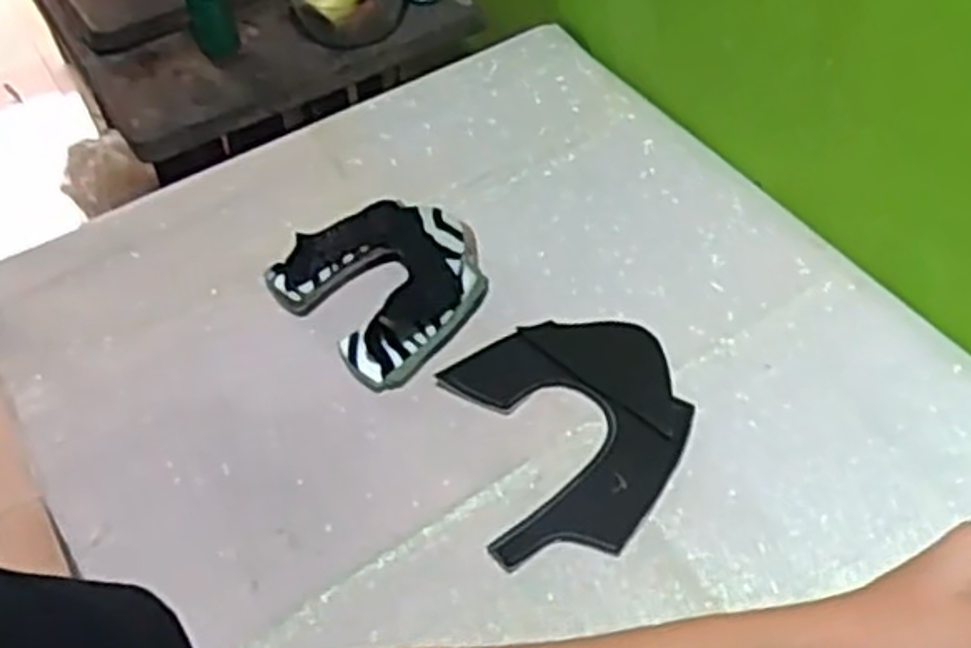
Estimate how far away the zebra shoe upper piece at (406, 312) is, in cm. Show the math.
Opposite edges: (471, 228), (343, 360)
True size ≈ 14.8 cm
Size in pixels = √((471 - 343)² + (360 - 228)²) = 184 px
Focal length ≈ 1030 px
Distance from the camera = focal length · true size / size in pixels = 1030 · 14.8 / 184 = 82.8 cm
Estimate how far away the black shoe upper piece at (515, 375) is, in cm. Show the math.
Opposite edges: (543, 322), (614, 555)
True size ≈ 17.3 cm
Size in pixels = √((614 - 543)² + (555 - 322)²) = 244 px
Distance from the camera = focal length · true size / size in pixels = 1030 · 17.3 / 244 = 73.0 cm
